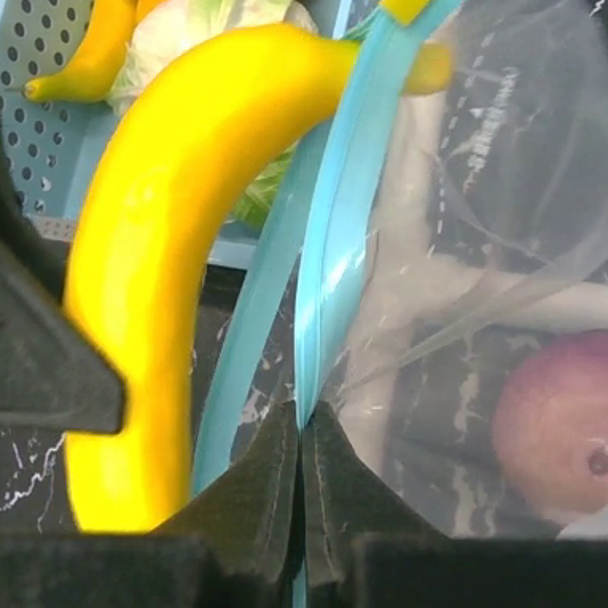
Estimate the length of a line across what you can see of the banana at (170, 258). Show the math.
True span ~ 12.8 cm
Edge pixels: (73, 511), (259, 28)
Apparent span = sqrt((259 - 73)**2 + (511 - 28)**2) = 518 px
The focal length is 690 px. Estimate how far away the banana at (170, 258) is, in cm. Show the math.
Depth = focal length * true span / apparent span = 690 * 12.8 / 518 = 17.1 cm
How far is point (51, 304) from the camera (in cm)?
16.1
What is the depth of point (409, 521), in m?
0.09
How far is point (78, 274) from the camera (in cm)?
16.6
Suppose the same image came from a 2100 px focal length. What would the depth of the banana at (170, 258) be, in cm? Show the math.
Depth = focal length * true span / apparent span = 2100 * 12.8 / 518 = 51.9 cm
